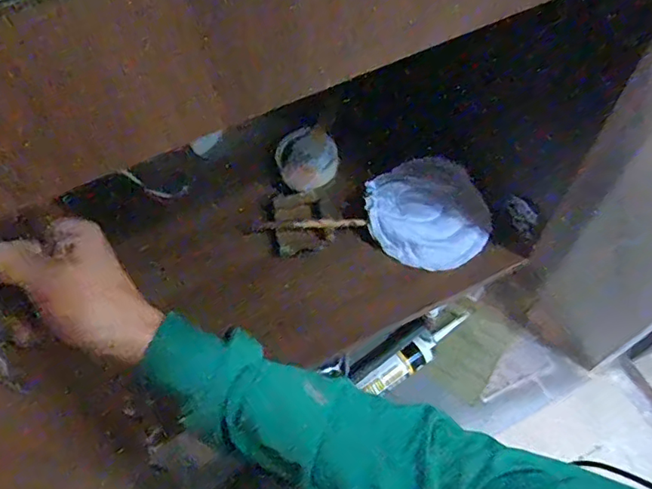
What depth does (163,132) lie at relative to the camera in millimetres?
726

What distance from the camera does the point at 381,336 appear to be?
33.45 inches

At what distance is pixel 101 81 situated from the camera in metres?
0.679

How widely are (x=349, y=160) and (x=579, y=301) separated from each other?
433mm

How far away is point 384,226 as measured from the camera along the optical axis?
0.693m

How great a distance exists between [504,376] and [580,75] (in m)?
0.506

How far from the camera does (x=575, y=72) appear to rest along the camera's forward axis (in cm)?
52.9

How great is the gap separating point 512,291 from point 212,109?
0.549 metres

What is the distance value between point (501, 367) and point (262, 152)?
50.1cm

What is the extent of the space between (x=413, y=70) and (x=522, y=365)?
1.635ft

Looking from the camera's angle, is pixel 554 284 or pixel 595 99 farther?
pixel 554 284

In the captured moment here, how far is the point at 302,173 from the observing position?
75.0 cm

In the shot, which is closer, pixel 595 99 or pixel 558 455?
pixel 595 99

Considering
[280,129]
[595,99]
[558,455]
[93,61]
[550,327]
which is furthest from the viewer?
[550,327]

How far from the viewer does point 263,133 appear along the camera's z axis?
735 millimetres

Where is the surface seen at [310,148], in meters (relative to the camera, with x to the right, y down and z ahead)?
(-0.021, -0.131, 0.752)

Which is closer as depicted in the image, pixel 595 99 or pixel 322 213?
pixel 595 99

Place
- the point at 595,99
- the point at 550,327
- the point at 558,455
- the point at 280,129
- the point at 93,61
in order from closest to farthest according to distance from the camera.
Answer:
the point at 595,99
the point at 93,61
the point at 280,129
the point at 558,455
the point at 550,327

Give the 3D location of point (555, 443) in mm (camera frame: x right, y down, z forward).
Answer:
(346, 299, 831)

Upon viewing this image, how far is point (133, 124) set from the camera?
0.717 m

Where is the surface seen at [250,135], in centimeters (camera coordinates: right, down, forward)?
(-9.9, -14.4, 73.2)

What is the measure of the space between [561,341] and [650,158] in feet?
1.299

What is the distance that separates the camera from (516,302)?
90.9 centimetres
